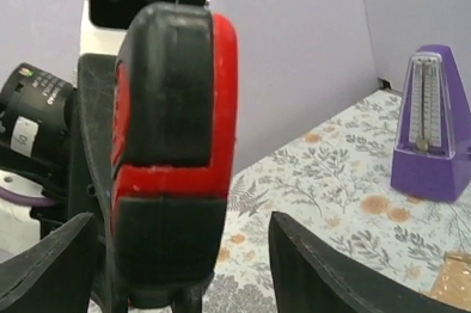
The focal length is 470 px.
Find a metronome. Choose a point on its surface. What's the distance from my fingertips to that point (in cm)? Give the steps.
Where the fingertips would meet: pixel (182, 224), depth ≈ 14.9 cm
Metronome: pixel (434, 165), depth ≈ 62.8 cm
Forward = object depth − fingertip depth = 62.8 − 14.9 = 47.9 cm
Right of the fingertips ≈ 33.4 cm
Down from the fingertips ≈ -1.7 cm
Total distance = √(forward² + right² + down²) = √(47.9² + 33.4² + (-1.7)²) = 58.4 cm
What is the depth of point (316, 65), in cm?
91.2
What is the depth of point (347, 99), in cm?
97.9
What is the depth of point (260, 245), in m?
0.71
